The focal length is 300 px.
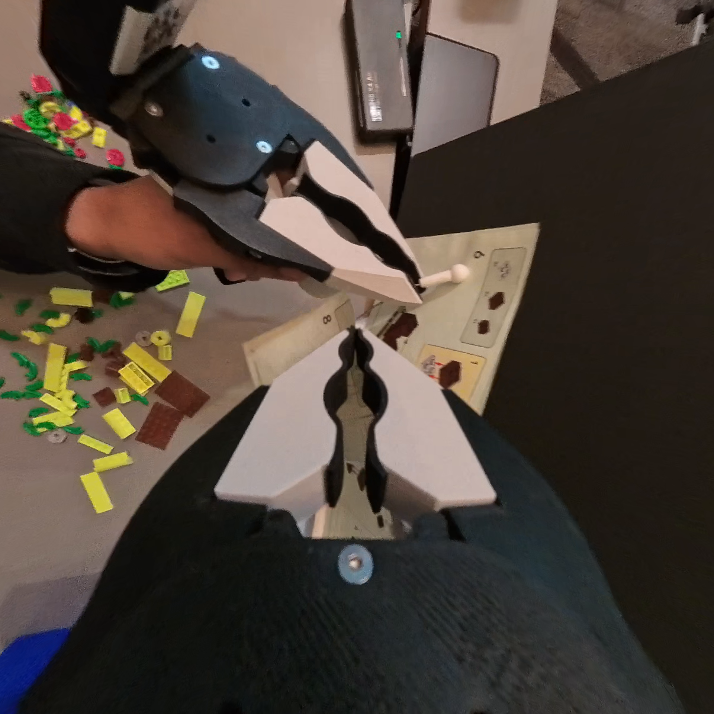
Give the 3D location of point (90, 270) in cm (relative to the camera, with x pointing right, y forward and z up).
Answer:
(-18.1, 20.3, 5.9)

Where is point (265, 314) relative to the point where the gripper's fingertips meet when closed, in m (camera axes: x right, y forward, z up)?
(-0.106, 0.195, 0.035)

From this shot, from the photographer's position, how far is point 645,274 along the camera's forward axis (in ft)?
0.335

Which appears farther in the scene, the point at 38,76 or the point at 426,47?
the point at 426,47

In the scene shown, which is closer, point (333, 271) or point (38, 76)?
point (333, 271)

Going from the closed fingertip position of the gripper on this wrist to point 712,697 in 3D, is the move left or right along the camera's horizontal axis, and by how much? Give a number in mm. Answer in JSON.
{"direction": "right", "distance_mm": 100}

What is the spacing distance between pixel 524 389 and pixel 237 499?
0.117m

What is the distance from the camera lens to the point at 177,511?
0.200ft

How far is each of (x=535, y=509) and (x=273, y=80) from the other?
1.398 ft

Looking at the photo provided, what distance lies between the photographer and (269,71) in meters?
0.311

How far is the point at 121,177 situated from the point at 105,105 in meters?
0.095

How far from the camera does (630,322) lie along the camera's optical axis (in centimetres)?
10.3

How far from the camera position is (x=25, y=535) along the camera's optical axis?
329 millimetres

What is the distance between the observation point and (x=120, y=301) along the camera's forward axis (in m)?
0.311

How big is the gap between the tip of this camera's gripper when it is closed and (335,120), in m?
0.306

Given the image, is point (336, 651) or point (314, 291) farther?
point (314, 291)

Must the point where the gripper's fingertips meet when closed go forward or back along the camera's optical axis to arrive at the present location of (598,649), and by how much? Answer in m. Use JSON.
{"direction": "back", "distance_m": 0.111}

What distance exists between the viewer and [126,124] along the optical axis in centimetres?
11.8

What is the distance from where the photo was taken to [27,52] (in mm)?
269

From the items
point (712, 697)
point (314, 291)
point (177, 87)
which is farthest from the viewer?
point (314, 291)

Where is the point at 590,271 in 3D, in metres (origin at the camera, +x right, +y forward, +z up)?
(0.090, 0.116, 0.033)

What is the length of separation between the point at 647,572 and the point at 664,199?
4.81 inches

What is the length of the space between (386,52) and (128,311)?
1.253ft

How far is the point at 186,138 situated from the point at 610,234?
6.73 inches

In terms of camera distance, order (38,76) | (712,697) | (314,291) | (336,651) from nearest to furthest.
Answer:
1. (336,651)
2. (712,697)
3. (314,291)
4. (38,76)

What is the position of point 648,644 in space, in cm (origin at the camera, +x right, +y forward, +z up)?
(9.2, 9.4, -9.1)

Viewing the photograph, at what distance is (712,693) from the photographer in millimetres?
84
